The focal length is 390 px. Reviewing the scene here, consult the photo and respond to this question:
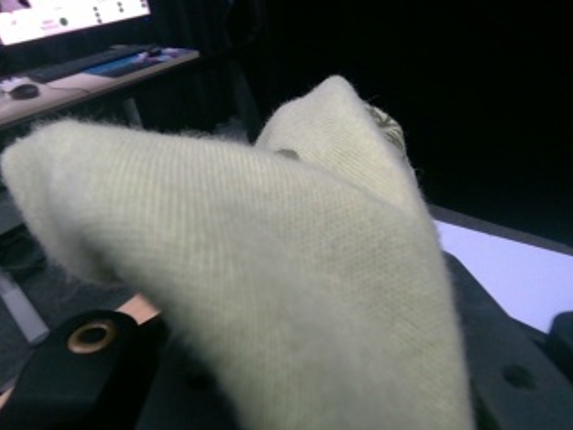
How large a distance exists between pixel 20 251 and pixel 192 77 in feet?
4.316

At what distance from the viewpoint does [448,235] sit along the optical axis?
516 millimetres

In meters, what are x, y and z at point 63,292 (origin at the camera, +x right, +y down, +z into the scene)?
(-0.855, 0.299, 1.464)

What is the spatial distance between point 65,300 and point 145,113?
114.1 centimetres

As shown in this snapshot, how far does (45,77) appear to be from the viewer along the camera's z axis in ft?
4.083

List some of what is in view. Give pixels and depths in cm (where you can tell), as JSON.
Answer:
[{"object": "cloth", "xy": [260, 269]}, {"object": "desk", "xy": [36, 99], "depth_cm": 107.2}]

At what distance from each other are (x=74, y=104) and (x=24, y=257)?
3.318 ft

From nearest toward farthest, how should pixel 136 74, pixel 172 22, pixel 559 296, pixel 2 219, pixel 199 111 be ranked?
pixel 559 296, pixel 136 74, pixel 2 219, pixel 172 22, pixel 199 111

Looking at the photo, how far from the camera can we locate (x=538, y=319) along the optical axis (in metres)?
0.393

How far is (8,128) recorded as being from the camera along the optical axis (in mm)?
917

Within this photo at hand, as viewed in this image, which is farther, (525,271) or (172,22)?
(172,22)

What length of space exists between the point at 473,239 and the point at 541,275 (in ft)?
0.284

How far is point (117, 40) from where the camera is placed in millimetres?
1554

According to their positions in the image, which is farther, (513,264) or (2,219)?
(2,219)

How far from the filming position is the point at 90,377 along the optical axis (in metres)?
0.061

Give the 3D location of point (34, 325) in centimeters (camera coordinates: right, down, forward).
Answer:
(-85.6, 37.5, 129.4)

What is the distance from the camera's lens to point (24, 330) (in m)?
1.277

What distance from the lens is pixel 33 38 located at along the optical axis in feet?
4.298
